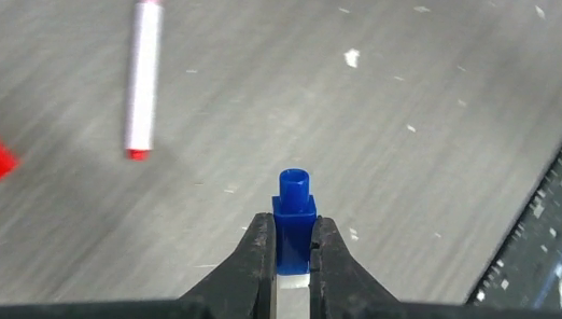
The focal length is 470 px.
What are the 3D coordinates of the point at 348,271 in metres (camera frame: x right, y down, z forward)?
(0.014, 0.023, 0.095)

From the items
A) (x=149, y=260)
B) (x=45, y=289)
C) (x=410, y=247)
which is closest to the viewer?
(x=45, y=289)

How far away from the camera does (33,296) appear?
206 mm

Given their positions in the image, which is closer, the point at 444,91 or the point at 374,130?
the point at 374,130

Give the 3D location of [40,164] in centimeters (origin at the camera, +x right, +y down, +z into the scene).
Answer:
(-10.4, 0.2, 20.4)

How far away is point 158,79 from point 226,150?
0.05 m

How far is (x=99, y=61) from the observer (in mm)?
212

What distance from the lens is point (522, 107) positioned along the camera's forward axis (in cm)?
35.0

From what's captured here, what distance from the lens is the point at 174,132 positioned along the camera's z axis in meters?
0.23

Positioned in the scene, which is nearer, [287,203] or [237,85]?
[287,203]

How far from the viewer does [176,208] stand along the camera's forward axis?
0.23 m

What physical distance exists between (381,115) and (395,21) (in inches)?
2.35

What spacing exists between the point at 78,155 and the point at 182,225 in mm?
59

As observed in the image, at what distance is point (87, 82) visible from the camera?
0.21 metres

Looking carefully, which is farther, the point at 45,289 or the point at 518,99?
the point at 518,99

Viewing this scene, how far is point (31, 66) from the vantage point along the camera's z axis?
20.0 cm

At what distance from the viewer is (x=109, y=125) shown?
216 millimetres

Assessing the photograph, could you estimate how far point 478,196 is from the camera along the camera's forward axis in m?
0.33

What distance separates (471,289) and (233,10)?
25.7 centimetres

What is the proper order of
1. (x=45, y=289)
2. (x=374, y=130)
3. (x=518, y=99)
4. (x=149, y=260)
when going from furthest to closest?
(x=518, y=99) > (x=374, y=130) > (x=149, y=260) > (x=45, y=289)

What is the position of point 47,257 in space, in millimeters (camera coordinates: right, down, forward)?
(-103, 43, 207)

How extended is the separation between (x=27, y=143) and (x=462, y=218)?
0.895 ft

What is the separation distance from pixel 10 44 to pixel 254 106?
113mm
